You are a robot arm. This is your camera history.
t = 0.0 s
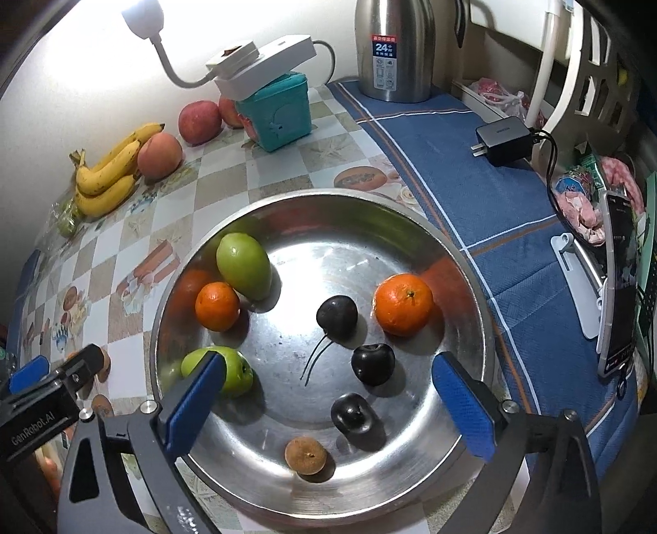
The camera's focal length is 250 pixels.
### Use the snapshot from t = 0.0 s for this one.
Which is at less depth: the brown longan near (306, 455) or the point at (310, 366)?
The brown longan near (306, 455).

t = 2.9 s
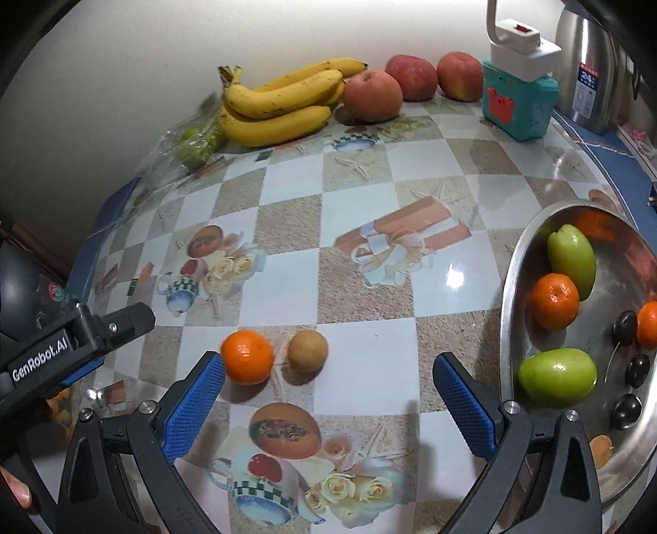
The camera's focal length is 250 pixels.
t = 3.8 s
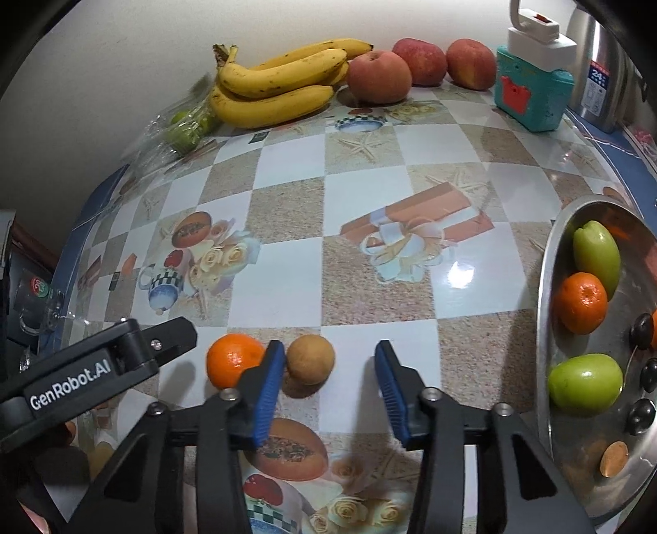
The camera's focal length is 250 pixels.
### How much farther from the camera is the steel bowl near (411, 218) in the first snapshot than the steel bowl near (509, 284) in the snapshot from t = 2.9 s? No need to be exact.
5 cm.

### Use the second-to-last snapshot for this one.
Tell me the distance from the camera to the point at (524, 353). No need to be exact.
12 cm.

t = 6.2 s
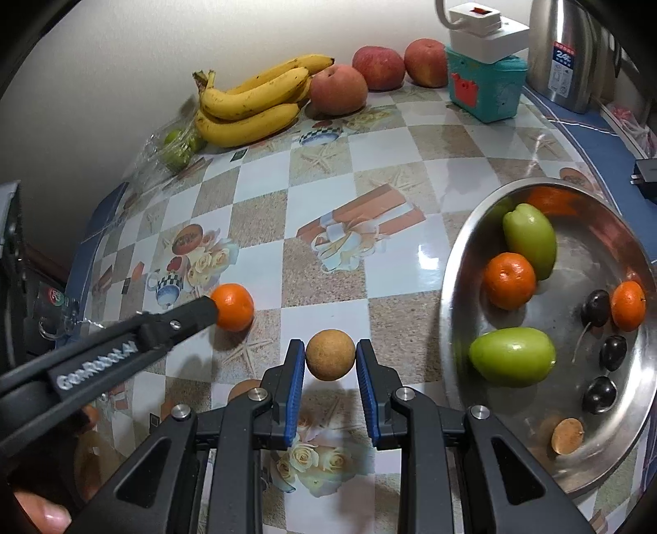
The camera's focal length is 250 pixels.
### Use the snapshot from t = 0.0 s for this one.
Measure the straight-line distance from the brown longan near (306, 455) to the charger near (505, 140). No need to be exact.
35 cm.

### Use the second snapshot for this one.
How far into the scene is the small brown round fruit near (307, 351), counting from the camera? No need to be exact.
15 cm.

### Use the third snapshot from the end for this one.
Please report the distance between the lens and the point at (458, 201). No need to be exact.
18 cm.

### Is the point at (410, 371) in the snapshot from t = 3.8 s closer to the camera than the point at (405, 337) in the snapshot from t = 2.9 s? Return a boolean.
True

